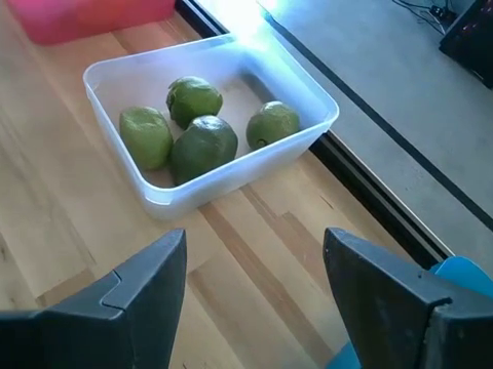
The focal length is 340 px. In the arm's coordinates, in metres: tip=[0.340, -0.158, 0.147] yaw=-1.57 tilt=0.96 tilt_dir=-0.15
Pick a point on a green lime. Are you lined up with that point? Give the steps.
Green lime: at (145, 132)
Where the gripper would land, going straight down: (198, 329)
Gap right in the picture ≈ -0.057 m
Gap up in the picture ≈ 0.135 m
Picture right, in the arm's axes = (cos(yaw), sin(yaw)) = (cos(-1.57), sin(-1.57)) = (0.001, -1.000)
Picture up, in the arm's axes = (-sin(yaw), cos(yaw)) = (1.000, 0.001)
Move = gap right · picture right + gap up · picture up = -0.057 · (0.001, -1.000) + 0.135 · (1.000, 0.001) = (0.135, 0.057) m
Target = tip + move = (0.340, -0.158) + (0.135, 0.057) = (0.475, -0.101) m
Distance to move = √(0.135² + 0.057²) = 0.147 m
Lined up (within 0.02 m)? 0.147 ≥ 0.02, so no
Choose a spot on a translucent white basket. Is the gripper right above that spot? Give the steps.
Translucent white basket: at (248, 66)
Where the gripper would land, going straight down: (198, 329)
Gap right in the picture ≈ 0.032 m
Gap up in the picture ≈ 0.253 m
Picture right, in the arm's axes = (cos(yaw), sin(yaw)) = (cos(-1.57), sin(-1.57)) = (0.001, -1.000)
Picture up, in the arm's axes = (-sin(yaw), cos(yaw)) = (1.000, 0.001)
Move = gap right · picture right + gap up · picture up = 0.032 · (0.001, -1.000) + 0.253 · (1.000, 0.001) = (0.253, -0.032) m
Target = tip + move = (0.340, -0.158) + (0.253, -0.032) = (0.593, -0.190) m
Distance to move = √(0.253² + (-0.032)²) = 0.255 m
Lined up (within 0.02 m)? 0.255 ≥ 0.02, so no
